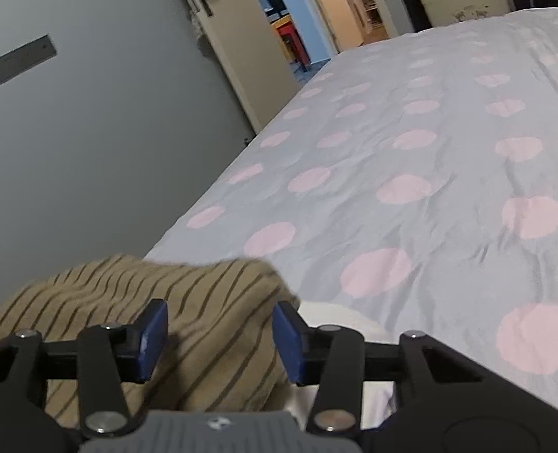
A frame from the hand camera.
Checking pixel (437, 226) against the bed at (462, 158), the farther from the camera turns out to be the bed at (462, 158).
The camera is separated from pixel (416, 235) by 41 cm.
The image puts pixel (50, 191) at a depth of 120 cm.
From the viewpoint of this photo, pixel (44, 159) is 119 cm away.
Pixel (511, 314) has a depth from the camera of 28 cm.
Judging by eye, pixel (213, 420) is 6 cm from the camera.
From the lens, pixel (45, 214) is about 118 cm away.
